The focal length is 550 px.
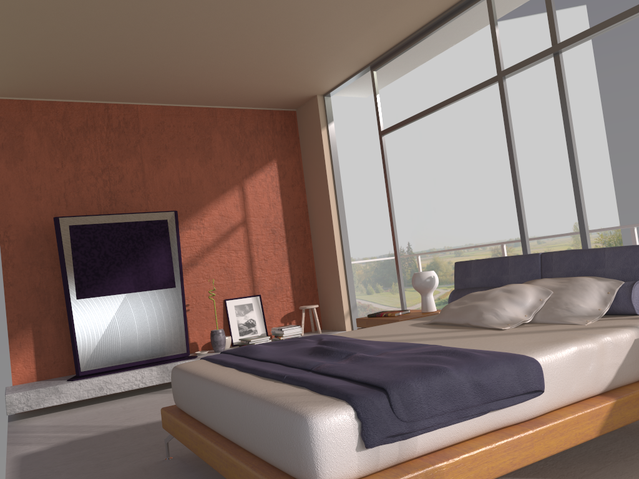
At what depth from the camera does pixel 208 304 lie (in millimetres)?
6420

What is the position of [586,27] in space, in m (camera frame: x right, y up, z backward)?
(10.75, 8.54, -22.25)

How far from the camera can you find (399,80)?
77.2 feet

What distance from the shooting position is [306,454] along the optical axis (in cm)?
179

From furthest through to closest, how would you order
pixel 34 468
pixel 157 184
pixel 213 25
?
pixel 157 184 → pixel 213 25 → pixel 34 468

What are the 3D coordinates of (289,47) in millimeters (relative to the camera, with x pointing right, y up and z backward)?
(-287, 1825, -5246)

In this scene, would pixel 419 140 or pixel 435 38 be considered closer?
pixel 435 38

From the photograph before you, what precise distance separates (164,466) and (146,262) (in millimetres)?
2872

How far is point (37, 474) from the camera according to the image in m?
3.36

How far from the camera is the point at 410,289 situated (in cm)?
2316

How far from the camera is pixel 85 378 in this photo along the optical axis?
17.2 feet

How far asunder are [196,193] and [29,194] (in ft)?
5.71

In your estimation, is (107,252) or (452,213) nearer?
(107,252)

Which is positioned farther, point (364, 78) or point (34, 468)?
point (364, 78)

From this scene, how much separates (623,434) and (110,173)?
530cm

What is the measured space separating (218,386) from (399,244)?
69.3ft

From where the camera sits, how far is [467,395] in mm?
2038

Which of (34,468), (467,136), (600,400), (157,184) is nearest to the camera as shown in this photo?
(600,400)

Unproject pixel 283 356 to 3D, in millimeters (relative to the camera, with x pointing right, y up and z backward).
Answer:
(-187, -610, -2887)

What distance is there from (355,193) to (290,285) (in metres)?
17.1

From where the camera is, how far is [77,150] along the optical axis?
19.4 ft

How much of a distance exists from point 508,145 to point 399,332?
1.89 metres

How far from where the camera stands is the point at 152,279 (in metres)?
5.72
